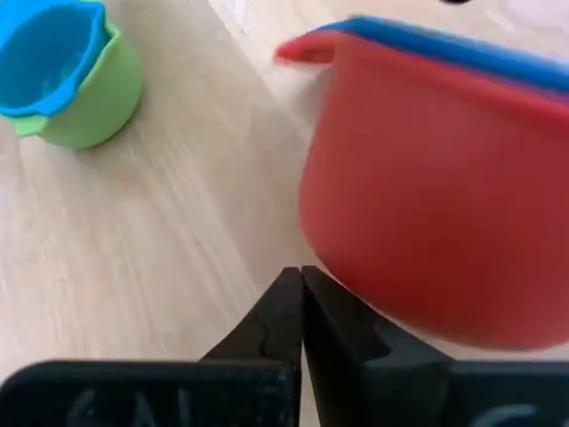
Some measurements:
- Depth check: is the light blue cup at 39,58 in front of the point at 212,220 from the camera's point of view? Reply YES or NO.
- NO
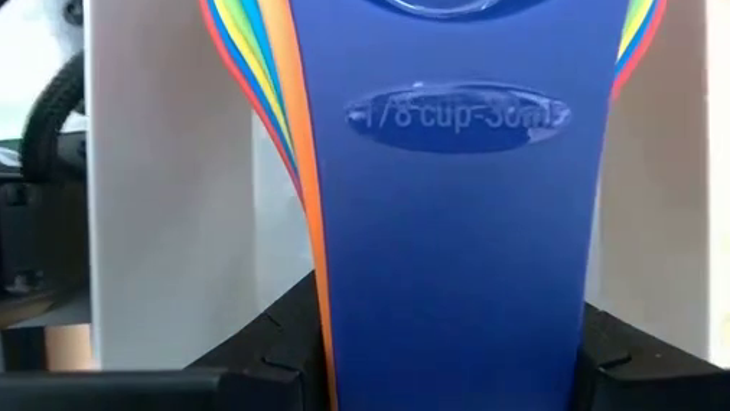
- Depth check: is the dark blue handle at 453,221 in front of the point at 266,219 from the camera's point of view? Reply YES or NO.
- YES
